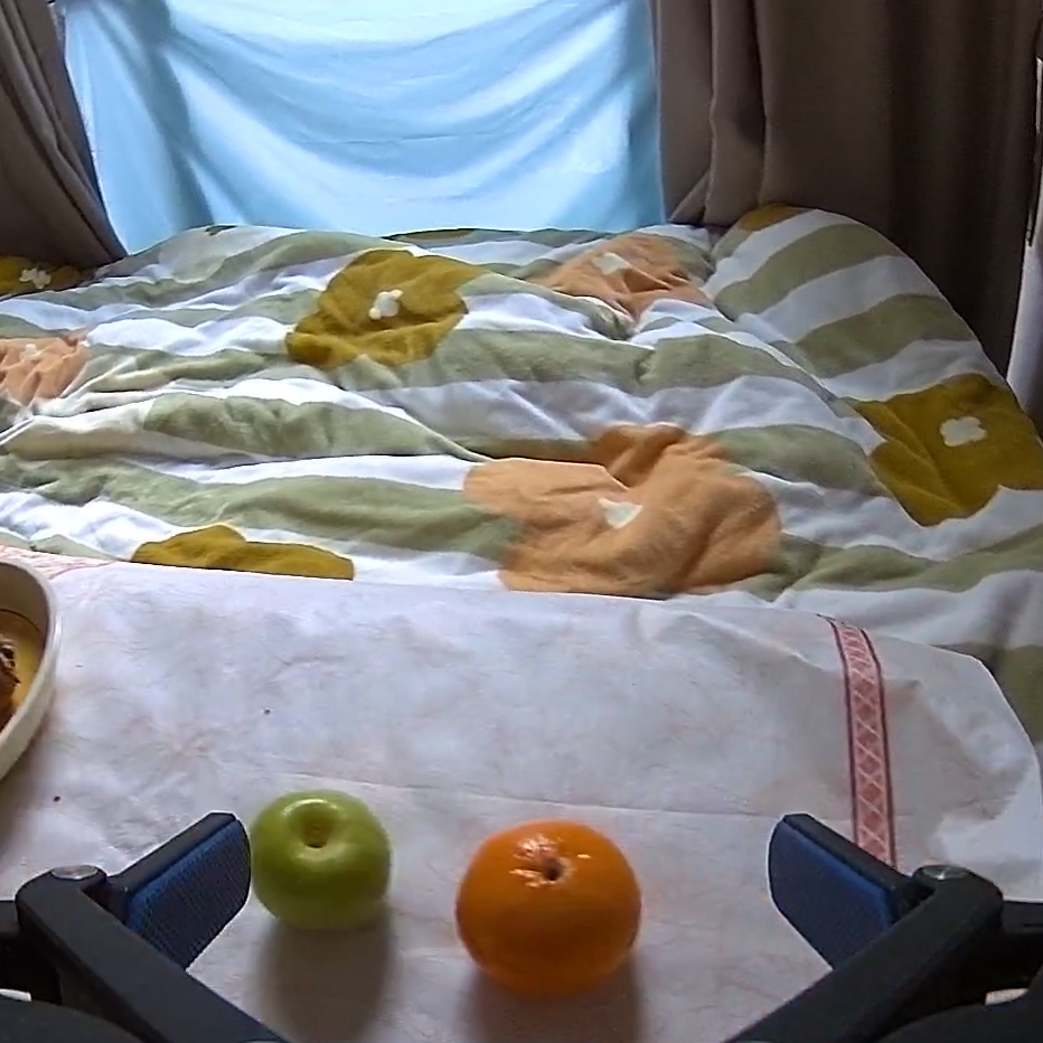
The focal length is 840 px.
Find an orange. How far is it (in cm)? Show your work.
Pixel: (551, 898)
Edges: (457, 908), (639, 908)
Apparent size = 639 - 457 = 182 px
Actual size ≈ 5.9 cm
Depth = focal length * actual size / apparent size = 840 * 5.9 / 182 = 27.2 cm
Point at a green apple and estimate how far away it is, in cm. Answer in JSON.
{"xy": [321, 857], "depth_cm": 26.9}
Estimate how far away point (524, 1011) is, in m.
0.267
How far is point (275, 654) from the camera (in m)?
0.398
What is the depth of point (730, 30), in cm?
88.1
